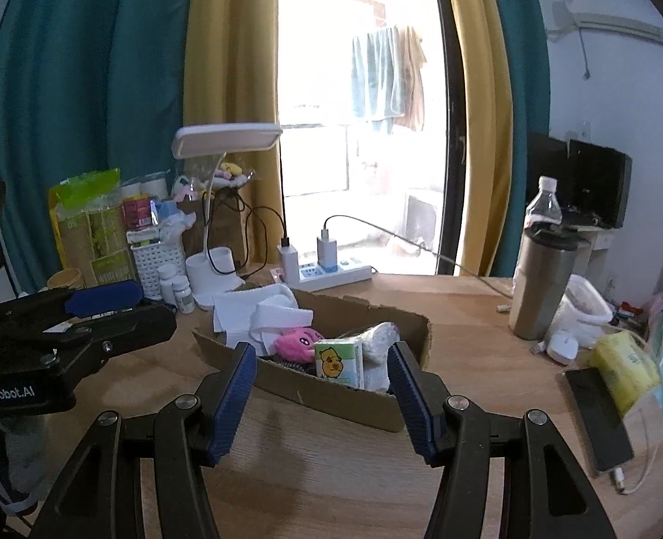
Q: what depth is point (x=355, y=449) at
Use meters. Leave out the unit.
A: 0.235
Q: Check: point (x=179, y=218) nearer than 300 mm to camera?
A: no
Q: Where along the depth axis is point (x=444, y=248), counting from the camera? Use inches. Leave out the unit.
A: 52.1
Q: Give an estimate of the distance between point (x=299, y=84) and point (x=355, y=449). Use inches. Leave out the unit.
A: 77.8
